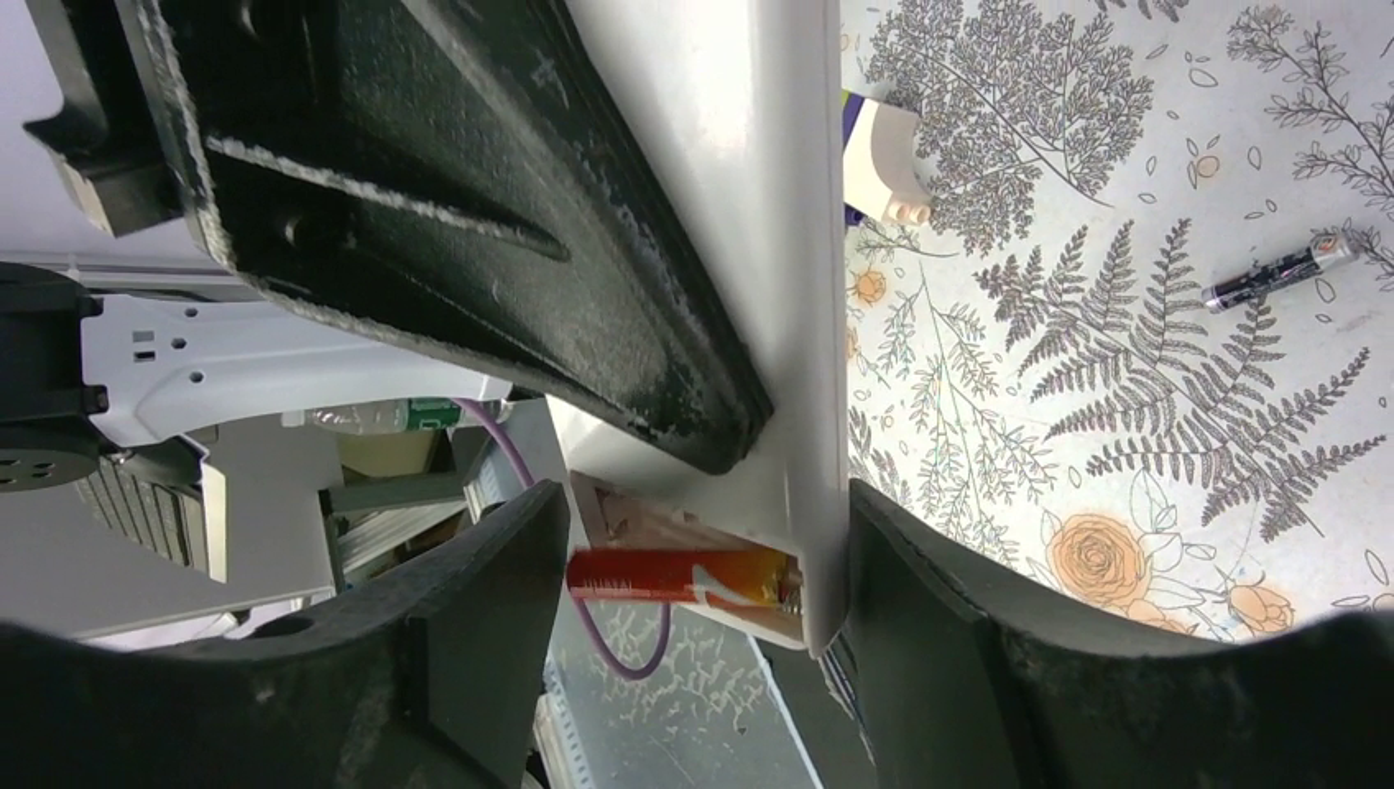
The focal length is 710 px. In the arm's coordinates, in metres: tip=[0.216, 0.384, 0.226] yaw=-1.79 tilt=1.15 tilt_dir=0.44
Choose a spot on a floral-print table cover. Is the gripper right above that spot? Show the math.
Floral-print table cover: pixel (1125, 436)
Going straight down, the gripper lands at: (699, 489)
Error right in the picture ≈ -0.011 m (as if seen from straight overhead; perspective puts the point's pixel right of the landing spot)
Error up in the picture ≈ -0.006 m (as if seen from straight overhead; perspective puts the point's pixel above the landing spot)
Picture right, in the arm's axes = (cos(yaw), sin(yaw)) = (cos(-1.79), sin(-1.79)) = (-0.217, -0.976)
Picture up, in the arm's axes = (-sin(yaw), cos(yaw)) = (0.976, -0.217)
Move = error right × picture right + error up × picture up = -0.011 × (-0.217, -0.976) + (-0.006) × (0.976, -0.217) = (-0.003, 0.012) m
Target = tip + move = (0.216, 0.384) + (-0.003, 0.012) = (0.213, 0.396) m
Distance to move = √((-0.003)² + 0.012²) = 0.012 m
Lined up (within 0.02 m)? 0.012 < 0.02, so yes
